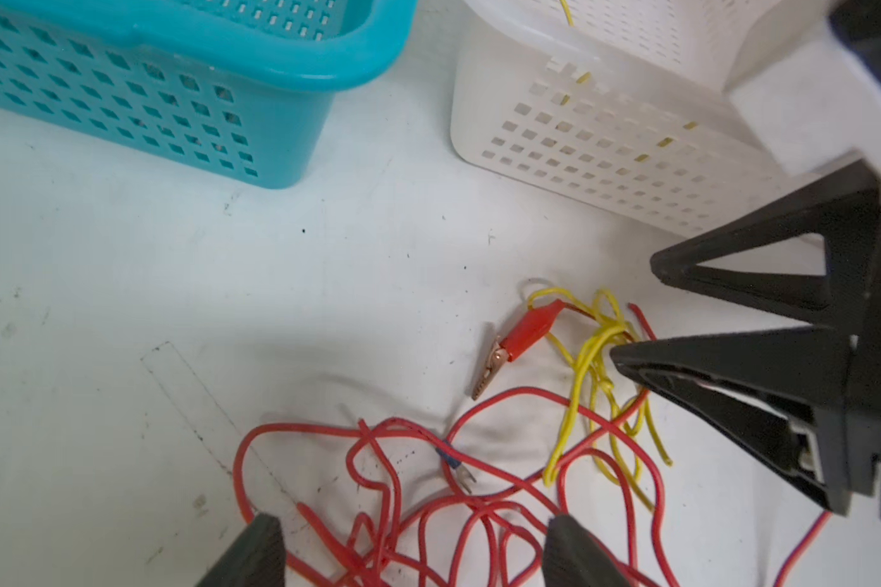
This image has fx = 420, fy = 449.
Q: How far should the end effector advance along its axis to be level with the teal basket at column 183, row 39 (millimetres)?
A: about 55 millimeters
Q: Depth reading at the white plastic basket at column 629, row 136 (millimetres)?
A: about 185 millimeters
Q: In the image, to point at the white plastic basket at column 629, row 136, up or down for the end effector?
A: up
Q: Give the horizontal offset in the image from the fingertips to the white plastic basket at column 629, row 136. Use millimetres.
A: 96 millimeters to the right
Q: Does the end effector need a leftward or rightward shift to align with the teal basket at column 183, row 39?
A: left
